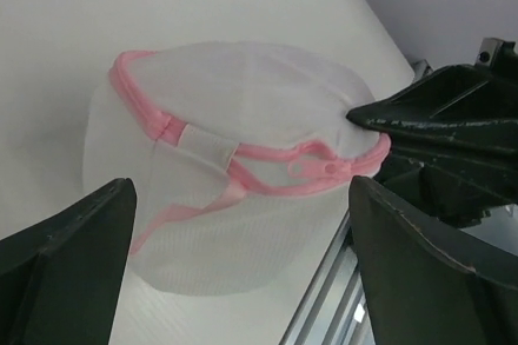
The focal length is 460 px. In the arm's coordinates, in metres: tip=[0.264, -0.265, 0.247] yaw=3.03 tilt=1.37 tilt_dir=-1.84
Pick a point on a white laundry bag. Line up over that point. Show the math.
White laundry bag: pixel (239, 150)
Spot straight below the gripper: (44, 273)
Offset right in the picture ≈ 0.021 m
Offset up in the picture ≈ 0.030 m
Picture right, in the arm's axes = (cos(yaw), sin(yaw)) = (cos(3.03), sin(3.03)) = (-0.994, 0.111)
Picture up, in the arm's axes = (-sin(yaw), cos(yaw)) = (-0.111, -0.994)
Move = offset right × picture right + offset up × picture up = 0.021 × (-0.994, 0.111) + 0.030 × (-0.111, -0.994) = (-0.024, -0.027) m
New position = tip + move = (0.264, -0.265) + (-0.024, -0.027) = (0.240, -0.292) m
Distance to move = √((-0.024)² + (-0.027)²) = 0.036 m
Lined up already (within 0.02 m)? 0.036 ≥ 0.02, so no
